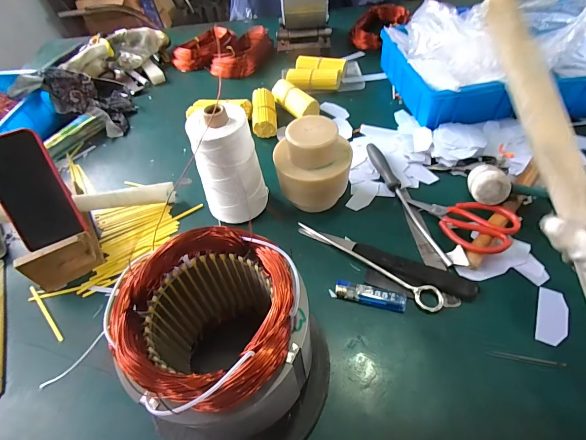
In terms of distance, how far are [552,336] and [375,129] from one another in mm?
414

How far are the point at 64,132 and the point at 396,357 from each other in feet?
2.325

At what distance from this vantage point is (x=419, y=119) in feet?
2.048

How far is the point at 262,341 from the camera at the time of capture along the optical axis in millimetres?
232

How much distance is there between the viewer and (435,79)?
0.599 metres

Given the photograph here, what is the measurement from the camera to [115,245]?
0.517 metres

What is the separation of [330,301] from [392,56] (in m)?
0.528

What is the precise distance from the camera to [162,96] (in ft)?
2.574

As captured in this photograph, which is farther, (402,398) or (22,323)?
(22,323)

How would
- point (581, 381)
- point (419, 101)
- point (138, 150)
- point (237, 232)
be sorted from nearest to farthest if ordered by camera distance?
point (237, 232), point (581, 381), point (419, 101), point (138, 150)

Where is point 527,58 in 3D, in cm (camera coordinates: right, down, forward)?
(22.1, -15.2, 31.6)

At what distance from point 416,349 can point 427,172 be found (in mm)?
288

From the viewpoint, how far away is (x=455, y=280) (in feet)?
1.353

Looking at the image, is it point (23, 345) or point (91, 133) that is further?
point (91, 133)

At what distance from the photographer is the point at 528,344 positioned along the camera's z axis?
372mm

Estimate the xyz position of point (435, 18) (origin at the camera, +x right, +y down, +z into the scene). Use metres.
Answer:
(0.237, -0.336, 0.555)

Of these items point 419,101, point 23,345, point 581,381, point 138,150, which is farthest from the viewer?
point 138,150

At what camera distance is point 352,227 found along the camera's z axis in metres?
0.497

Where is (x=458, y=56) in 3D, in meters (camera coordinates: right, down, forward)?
(0.282, -0.278, 0.567)

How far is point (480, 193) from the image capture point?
0.458m

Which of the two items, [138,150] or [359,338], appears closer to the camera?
[359,338]

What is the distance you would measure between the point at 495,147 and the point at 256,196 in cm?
41.0

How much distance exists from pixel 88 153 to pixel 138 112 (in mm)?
146
